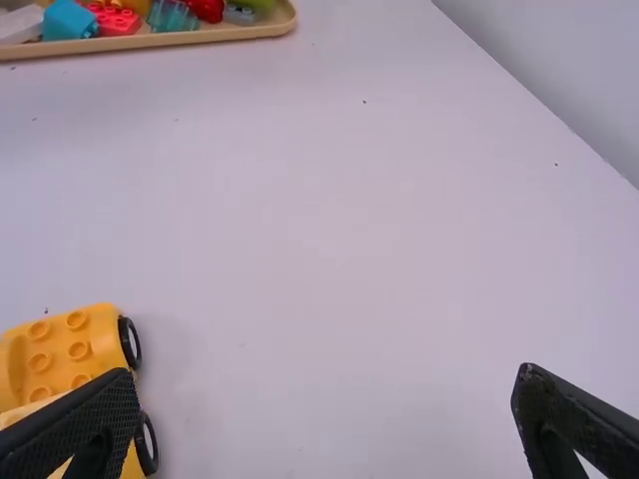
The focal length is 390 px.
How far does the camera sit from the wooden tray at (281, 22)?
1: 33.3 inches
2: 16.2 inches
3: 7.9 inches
2
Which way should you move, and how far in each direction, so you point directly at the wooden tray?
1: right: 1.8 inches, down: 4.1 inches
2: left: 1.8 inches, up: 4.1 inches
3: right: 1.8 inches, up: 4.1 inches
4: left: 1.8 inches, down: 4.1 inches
2
